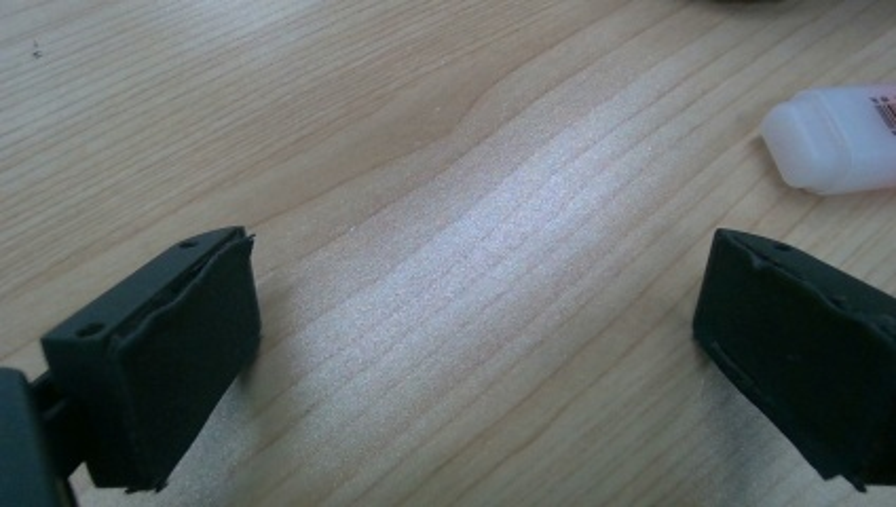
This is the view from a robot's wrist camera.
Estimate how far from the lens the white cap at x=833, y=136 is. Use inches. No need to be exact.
4in
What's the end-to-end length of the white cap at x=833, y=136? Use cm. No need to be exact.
2cm
